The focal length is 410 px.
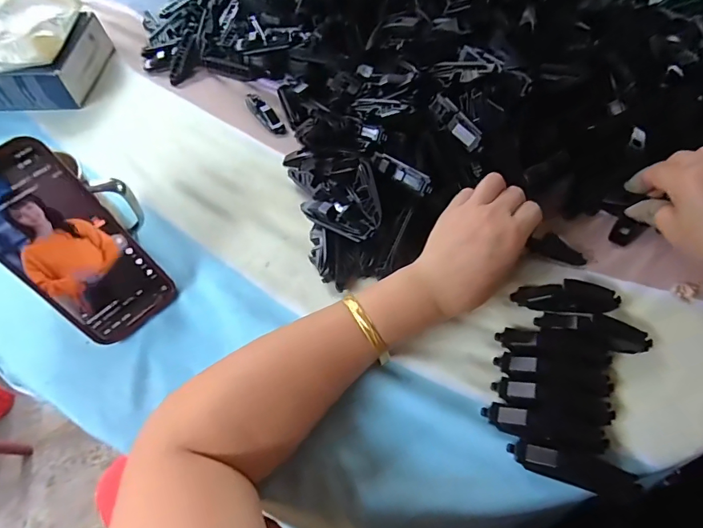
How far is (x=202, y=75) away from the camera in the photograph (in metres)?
0.57

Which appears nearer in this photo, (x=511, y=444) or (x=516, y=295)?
(x=511, y=444)

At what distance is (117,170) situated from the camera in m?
0.48

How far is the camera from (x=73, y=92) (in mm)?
558

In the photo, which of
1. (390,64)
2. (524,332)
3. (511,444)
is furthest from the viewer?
(390,64)

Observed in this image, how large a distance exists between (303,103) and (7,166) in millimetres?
292

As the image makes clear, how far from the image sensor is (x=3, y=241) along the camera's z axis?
318 mm

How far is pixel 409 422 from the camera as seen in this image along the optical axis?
0.30 meters

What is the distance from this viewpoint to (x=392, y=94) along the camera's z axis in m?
0.41

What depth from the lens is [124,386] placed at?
1.137 feet

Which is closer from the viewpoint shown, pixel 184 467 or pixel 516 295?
pixel 184 467

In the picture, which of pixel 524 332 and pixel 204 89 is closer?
pixel 524 332

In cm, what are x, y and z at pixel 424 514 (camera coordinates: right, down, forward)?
(5.0, 16.9, 27.8)

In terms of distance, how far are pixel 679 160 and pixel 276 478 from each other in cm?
38.3

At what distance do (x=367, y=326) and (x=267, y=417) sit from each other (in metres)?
0.09

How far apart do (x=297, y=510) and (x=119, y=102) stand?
55.0 centimetres

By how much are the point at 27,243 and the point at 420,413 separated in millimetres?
321

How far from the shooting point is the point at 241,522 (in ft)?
0.76

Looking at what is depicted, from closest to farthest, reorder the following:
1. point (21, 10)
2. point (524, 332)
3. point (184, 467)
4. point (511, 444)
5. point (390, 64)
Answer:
point (184, 467), point (511, 444), point (524, 332), point (390, 64), point (21, 10)

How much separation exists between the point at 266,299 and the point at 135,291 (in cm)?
11.2

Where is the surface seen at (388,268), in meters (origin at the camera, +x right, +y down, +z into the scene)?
(0.031, 0.004, 0.337)

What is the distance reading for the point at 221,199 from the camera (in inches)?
17.42

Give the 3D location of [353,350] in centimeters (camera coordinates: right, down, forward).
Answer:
(0.2, 5.9, 28.4)
